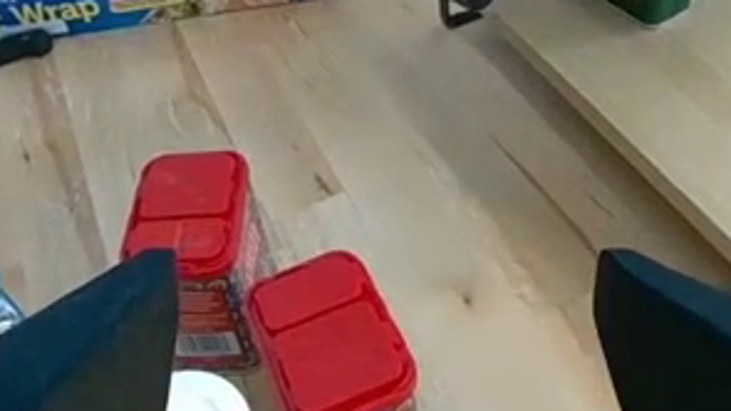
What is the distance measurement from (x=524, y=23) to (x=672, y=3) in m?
0.077

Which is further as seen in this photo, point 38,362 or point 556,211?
point 556,211

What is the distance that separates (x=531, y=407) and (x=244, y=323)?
0.125 m

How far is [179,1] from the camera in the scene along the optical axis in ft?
1.790

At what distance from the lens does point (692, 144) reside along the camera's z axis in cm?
37.7

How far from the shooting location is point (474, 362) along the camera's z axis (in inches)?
14.25

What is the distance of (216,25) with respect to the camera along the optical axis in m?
0.548

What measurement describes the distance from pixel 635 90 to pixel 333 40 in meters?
0.203

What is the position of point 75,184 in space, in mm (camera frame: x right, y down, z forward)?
(-169, -12, 458)

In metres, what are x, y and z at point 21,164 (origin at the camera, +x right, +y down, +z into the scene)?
(-0.209, -0.025, 0.473)

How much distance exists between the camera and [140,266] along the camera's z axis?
0.322 feet

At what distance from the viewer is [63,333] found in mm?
78

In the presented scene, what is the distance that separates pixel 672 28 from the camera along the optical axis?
1.417 ft

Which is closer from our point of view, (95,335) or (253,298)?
(95,335)

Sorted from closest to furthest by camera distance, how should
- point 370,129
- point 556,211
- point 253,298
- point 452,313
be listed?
point 253,298 → point 452,313 → point 556,211 → point 370,129

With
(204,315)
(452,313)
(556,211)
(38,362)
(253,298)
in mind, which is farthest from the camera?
(556,211)

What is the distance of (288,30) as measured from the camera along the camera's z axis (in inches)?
21.08

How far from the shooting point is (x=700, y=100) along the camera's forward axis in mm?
396

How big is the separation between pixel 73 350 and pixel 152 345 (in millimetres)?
19

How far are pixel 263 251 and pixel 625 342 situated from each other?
285mm

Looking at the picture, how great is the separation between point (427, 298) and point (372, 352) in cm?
11.4

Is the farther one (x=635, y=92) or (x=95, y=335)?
(x=635, y=92)

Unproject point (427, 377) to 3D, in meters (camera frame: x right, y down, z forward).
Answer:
(0.026, 0.075, 0.360)
